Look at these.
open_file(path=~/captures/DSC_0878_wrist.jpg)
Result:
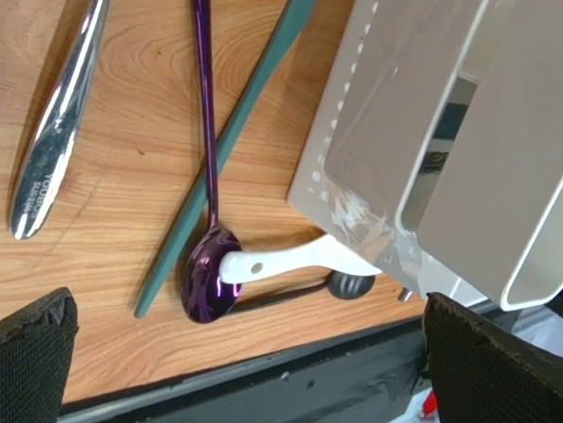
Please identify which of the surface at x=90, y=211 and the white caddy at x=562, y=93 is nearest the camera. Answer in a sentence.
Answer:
Between the surface at x=90, y=211 and the white caddy at x=562, y=93, the one that comes first in depth is the white caddy at x=562, y=93.
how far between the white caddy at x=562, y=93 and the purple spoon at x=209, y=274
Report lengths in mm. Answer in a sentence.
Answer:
The Euclidean distance from the white caddy at x=562, y=93 to the purple spoon at x=209, y=274 measures 175 mm.
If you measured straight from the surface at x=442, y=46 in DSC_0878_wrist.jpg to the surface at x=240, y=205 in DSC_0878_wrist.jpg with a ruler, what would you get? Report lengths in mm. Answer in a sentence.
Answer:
Measured in 3D, the distance from the surface at x=442, y=46 in DSC_0878_wrist.jpg to the surface at x=240, y=205 in DSC_0878_wrist.jpg is 128 mm.
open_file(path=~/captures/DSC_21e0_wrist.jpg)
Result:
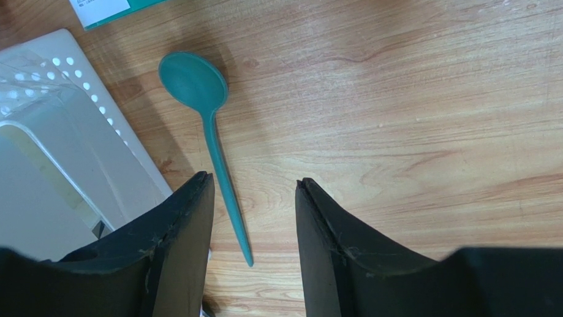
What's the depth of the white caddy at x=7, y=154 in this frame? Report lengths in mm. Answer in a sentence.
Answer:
Looking through the camera, the white caddy at x=7, y=154 is about 159 mm away.
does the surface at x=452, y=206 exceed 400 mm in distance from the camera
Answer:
No
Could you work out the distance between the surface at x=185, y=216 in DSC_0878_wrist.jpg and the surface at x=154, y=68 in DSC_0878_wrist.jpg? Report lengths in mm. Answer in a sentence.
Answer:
A straight line from the surface at x=185, y=216 in DSC_0878_wrist.jpg to the surface at x=154, y=68 in DSC_0878_wrist.jpg would be 71 mm long.
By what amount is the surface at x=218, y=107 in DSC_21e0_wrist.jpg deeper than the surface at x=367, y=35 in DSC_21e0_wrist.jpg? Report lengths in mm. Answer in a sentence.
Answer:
Seen from the camera, the surface at x=218, y=107 in DSC_21e0_wrist.jpg lies further off than the surface at x=367, y=35 in DSC_21e0_wrist.jpg by about 43 mm.
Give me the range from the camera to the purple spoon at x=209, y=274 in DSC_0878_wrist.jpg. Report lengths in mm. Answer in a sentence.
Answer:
The purple spoon at x=209, y=274 in DSC_0878_wrist.jpg is at a depth of 295 mm.
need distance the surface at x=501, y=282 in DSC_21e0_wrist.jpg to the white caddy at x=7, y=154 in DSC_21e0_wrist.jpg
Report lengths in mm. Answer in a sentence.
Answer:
The direct distance between the surface at x=501, y=282 in DSC_21e0_wrist.jpg and the white caddy at x=7, y=154 in DSC_21e0_wrist.jpg works out to 183 mm.
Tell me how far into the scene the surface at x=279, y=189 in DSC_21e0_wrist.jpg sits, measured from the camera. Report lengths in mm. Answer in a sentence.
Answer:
Relative to the camera, the surface at x=279, y=189 in DSC_21e0_wrist.jpg sits at a depth of 264 mm.
